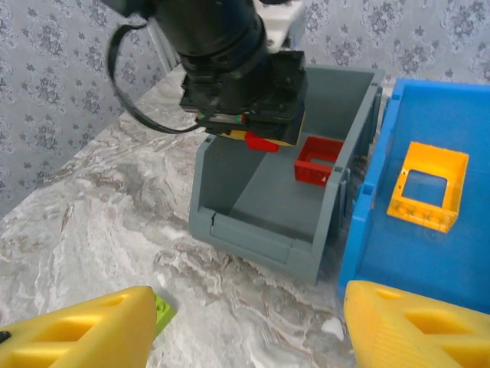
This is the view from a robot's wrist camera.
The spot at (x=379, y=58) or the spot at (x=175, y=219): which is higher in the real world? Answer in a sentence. The one that's higher is the spot at (x=379, y=58).
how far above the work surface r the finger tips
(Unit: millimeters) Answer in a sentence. The tool tip's height over the work surface is 228 millimetres.
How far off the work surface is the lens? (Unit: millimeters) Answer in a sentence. The lens's height over the work surface is 320 millimetres.
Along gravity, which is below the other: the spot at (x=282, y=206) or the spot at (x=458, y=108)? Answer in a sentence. The one that's lower is the spot at (x=282, y=206).
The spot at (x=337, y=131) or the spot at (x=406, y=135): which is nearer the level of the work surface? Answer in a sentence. Of the spot at (x=337, y=131) and the spot at (x=406, y=135), the spot at (x=337, y=131) is lower.
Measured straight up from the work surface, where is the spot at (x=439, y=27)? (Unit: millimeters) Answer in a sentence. The spot at (x=439, y=27) is 83 millimetres above the work surface.
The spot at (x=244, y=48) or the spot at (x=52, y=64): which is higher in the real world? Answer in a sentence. The one that's higher is the spot at (x=244, y=48).
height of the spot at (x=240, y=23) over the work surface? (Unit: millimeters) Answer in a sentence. Relative to the work surface, the height of the spot at (x=240, y=23) is 255 millimetres.
